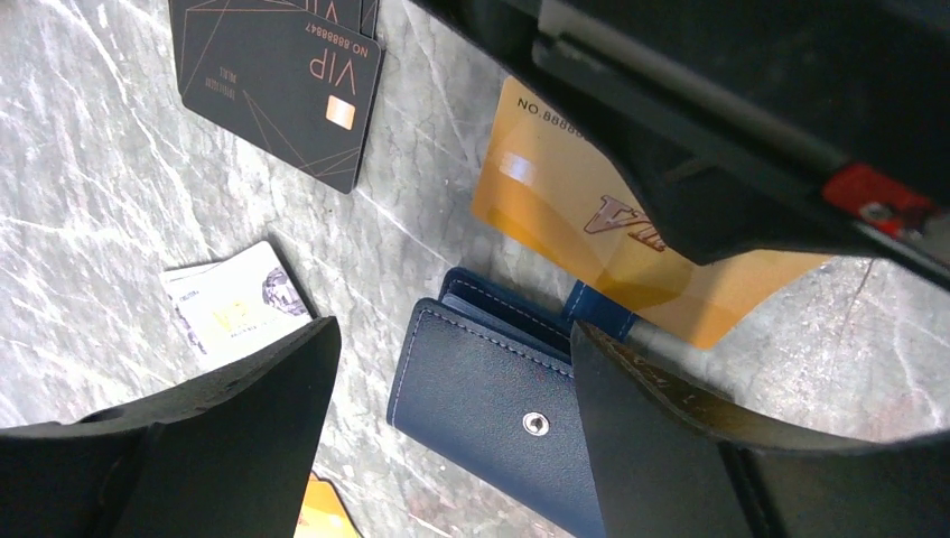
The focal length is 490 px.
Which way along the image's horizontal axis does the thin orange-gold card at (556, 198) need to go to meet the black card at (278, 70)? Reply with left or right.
left

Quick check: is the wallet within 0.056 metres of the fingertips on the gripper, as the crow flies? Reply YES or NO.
YES

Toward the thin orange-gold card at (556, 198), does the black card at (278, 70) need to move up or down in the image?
down

